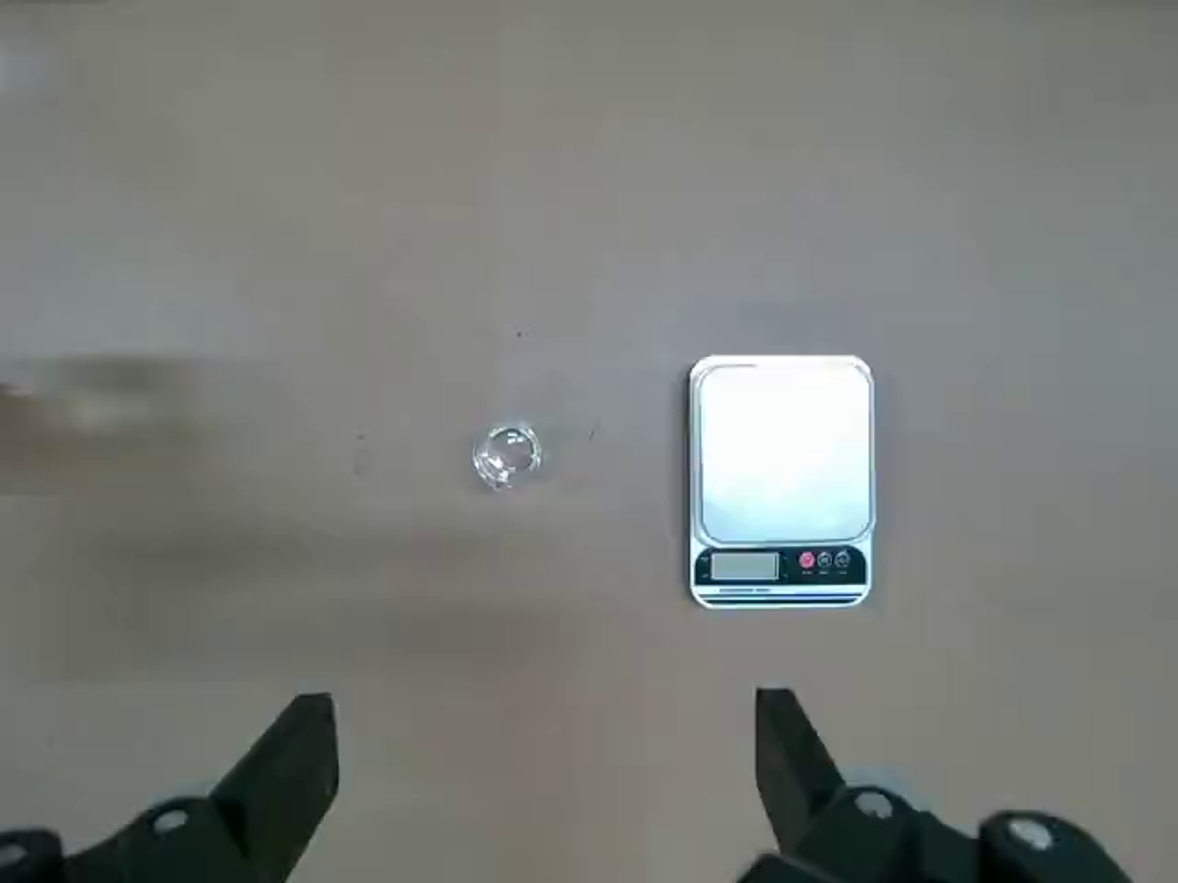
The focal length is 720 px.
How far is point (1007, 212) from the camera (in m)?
0.585
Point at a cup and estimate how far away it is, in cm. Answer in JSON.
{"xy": [505, 457], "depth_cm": 58.7}
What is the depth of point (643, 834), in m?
0.594
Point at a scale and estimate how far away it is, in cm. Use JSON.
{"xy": [781, 479], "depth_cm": 56.0}
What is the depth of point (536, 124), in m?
0.580
